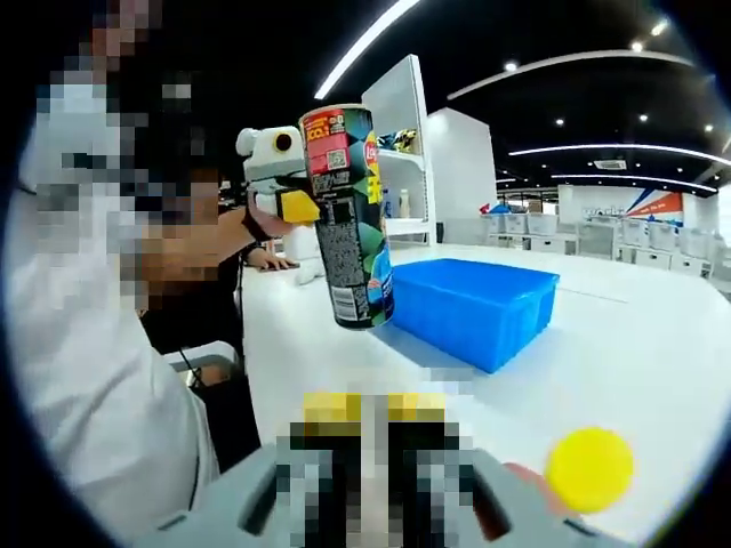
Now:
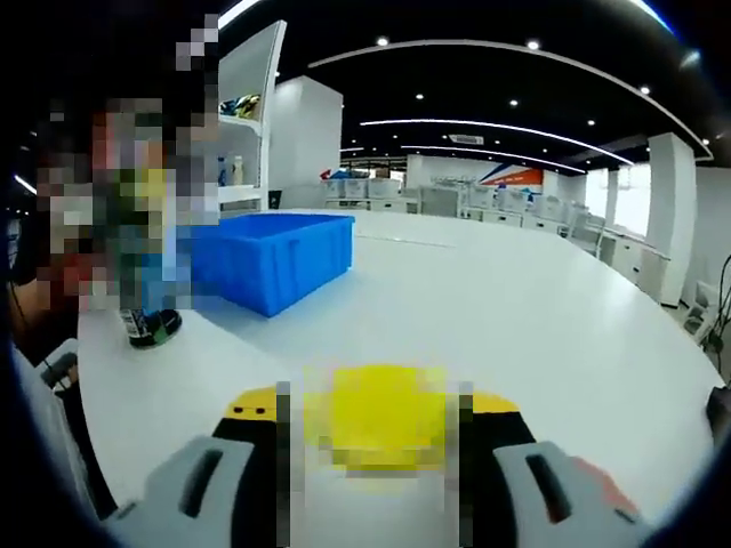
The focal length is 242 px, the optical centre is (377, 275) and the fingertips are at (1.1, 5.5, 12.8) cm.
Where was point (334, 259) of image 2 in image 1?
[540, 317]
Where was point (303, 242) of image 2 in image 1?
[528, 305]
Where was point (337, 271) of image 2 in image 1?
[540, 327]
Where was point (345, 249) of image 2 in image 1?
[548, 307]
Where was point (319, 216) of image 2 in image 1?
[519, 269]
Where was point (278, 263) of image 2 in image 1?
[510, 327]
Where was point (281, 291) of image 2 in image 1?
[505, 351]
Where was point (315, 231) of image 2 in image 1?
[537, 295]
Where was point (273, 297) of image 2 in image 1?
[499, 356]
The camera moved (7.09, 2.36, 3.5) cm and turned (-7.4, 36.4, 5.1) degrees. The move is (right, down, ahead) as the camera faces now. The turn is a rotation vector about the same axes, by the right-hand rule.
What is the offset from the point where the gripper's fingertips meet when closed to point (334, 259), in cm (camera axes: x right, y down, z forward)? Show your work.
Match in image 1: (540, 317)
Lens distortion: too large to triangulate
Depth ≈ 28.8 cm
Right of the camera = (x - centre x) × depth / focal length = (334 - 377) × 28.8 / 242 = -5.1 cm
Down from the camera = (y - centre y) × depth / focal length = (259 - 275) × 28.8 / 242 = -1.9 cm
Offset = (right, down, depth) - fingertips = (-5.1, -1.9, 28.8) - (1.1, 5.5, 12.8) = (-6.2, -7.4, 16.0) cm
Would closing now pinch that exact spot? no
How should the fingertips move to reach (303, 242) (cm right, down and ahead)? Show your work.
Match in image 1: (528, 305)
Lens distortion: too large to triangulate
Depth ≈ 22.2 cm
Right of the camera ≈ -7.1 cm
Down from the camera ≈ -3.1 cm
Offset = (right, down, depth) - fingertips = (-7.1, -3.1, 22.2) - (1.1, 5.5, 12.8) = (-8.2, -8.6, 9.4) cm
Would closing now pinch that exact spot? no
